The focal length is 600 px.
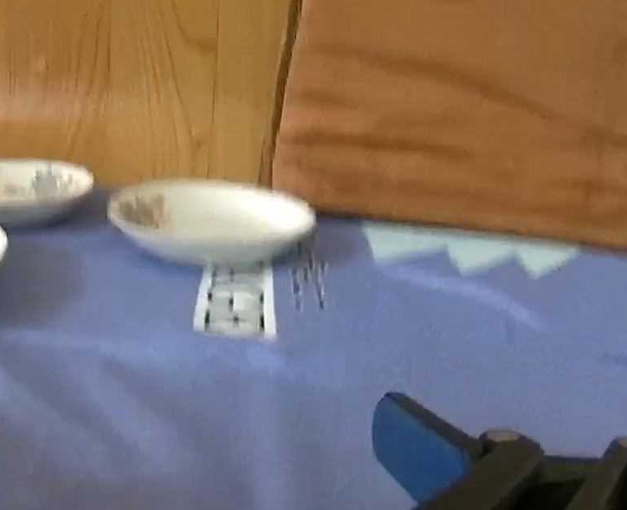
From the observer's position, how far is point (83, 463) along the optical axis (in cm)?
16.4

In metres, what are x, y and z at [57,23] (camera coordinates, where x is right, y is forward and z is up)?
(-0.197, 0.428, 0.188)

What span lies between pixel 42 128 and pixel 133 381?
323 mm

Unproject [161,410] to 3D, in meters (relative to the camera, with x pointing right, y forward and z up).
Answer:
(-0.049, 0.193, -0.052)

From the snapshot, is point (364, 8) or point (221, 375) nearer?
point (221, 375)

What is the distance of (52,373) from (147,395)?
0.038m

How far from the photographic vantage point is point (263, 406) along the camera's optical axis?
20.1cm

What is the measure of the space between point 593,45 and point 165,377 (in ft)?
1.430

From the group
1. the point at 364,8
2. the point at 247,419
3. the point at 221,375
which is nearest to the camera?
the point at 247,419

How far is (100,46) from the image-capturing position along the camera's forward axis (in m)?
0.440

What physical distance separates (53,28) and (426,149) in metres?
0.311

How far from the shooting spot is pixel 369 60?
0.446m

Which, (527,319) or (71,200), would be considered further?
(71,200)

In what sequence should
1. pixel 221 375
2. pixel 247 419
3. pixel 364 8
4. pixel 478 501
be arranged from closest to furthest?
pixel 478 501
pixel 247 419
pixel 221 375
pixel 364 8

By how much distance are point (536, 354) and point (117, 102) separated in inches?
14.31

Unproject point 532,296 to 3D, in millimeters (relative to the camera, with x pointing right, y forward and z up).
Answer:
(120, 313, -22)

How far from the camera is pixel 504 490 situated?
0.256 ft

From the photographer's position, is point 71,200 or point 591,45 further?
point 591,45

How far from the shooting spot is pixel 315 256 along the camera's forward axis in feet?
1.097

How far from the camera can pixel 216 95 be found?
46.0cm

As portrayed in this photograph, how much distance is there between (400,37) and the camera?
0.440 meters

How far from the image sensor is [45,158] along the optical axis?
0.442 m

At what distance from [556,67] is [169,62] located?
12.41 inches
